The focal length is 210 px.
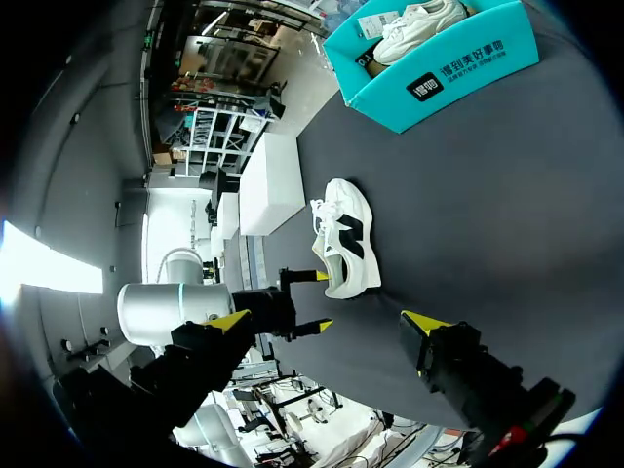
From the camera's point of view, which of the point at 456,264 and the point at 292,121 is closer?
the point at 456,264

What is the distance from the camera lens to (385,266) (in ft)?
1.43

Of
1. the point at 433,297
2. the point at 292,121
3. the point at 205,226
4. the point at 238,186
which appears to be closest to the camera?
the point at 433,297

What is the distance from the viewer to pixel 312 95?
2134 millimetres

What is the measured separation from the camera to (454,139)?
0.946 feet

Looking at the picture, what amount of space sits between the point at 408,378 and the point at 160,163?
18.281 feet

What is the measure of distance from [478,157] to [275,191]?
22.28 inches

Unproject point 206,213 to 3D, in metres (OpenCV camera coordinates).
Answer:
(-2.768, -0.619, 4.102)

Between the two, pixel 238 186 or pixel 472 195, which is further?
pixel 238 186

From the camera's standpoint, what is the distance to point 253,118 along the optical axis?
2.90 meters

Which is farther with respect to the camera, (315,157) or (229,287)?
(229,287)

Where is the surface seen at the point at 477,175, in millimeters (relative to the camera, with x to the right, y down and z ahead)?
(254, -110, 265)

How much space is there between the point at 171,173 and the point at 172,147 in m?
1.34

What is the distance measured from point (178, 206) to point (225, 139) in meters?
1.97

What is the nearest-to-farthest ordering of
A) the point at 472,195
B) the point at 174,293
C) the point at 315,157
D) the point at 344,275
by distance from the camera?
the point at 174,293 < the point at 472,195 < the point at 344,275 < the point at 315,157

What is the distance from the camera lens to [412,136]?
362 millimetres

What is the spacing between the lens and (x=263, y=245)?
3.444 ft

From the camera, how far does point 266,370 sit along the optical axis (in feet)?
6.28

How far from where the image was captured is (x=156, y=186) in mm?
3565

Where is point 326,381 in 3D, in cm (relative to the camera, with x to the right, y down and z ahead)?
(-0.2, 51.9, 62.0)

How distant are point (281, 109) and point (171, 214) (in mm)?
3396

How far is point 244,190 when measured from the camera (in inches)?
35.08

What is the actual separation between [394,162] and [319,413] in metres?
3.00
